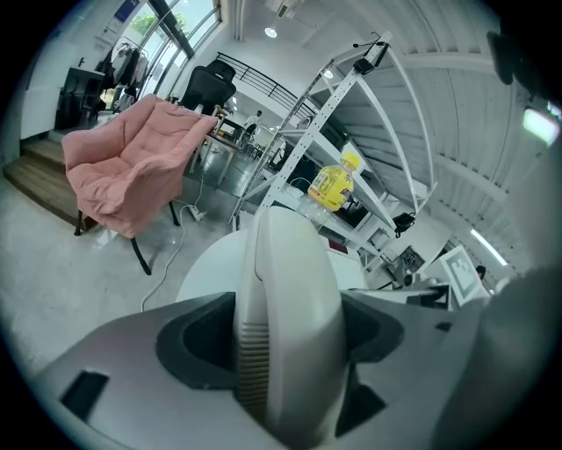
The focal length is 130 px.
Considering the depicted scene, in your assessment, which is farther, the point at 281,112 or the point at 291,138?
the point at 281,112

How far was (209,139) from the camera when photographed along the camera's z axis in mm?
965

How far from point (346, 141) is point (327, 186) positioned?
0.884m

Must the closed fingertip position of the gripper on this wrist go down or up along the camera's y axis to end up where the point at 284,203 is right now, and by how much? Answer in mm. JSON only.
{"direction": "up", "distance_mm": 178}

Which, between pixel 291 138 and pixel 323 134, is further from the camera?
pixel 291 138

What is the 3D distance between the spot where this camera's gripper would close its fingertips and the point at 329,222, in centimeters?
96.1

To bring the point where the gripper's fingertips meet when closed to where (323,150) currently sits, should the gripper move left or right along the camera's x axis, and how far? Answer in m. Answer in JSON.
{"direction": "right", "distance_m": 0.214}

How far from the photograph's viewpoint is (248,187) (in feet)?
3.861

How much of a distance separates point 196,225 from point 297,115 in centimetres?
700.5

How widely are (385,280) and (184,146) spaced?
4718 millimetres

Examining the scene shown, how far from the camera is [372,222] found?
6.647 ft

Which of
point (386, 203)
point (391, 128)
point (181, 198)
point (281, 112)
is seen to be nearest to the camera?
point (391, 128)

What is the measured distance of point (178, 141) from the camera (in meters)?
0.624

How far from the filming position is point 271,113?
506.6 cm

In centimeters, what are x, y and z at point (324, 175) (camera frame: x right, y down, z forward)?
(6.6, -8.0, 19.8)

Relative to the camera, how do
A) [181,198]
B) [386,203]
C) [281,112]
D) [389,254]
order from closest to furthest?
[181,198], [386,203], [389,254], [281,112]

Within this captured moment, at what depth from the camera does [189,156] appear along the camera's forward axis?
23.13 inches

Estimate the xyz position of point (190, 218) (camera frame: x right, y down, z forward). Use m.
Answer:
(-0.842, -0.065, 1.071)

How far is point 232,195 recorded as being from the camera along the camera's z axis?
4.066 feet

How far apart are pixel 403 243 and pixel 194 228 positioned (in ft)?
19.133

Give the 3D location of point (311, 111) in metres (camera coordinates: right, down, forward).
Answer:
(1.412, -5.684, 5.287)

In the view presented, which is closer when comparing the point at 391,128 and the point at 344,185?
the point at 344,185

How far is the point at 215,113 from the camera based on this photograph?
86.8 centimetres

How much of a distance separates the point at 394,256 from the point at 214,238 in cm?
542.8

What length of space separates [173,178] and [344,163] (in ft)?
2.591

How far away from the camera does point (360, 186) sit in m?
0.847

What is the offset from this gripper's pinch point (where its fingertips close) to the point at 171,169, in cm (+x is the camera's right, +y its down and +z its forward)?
(-51.0, -30.8, 35.7)
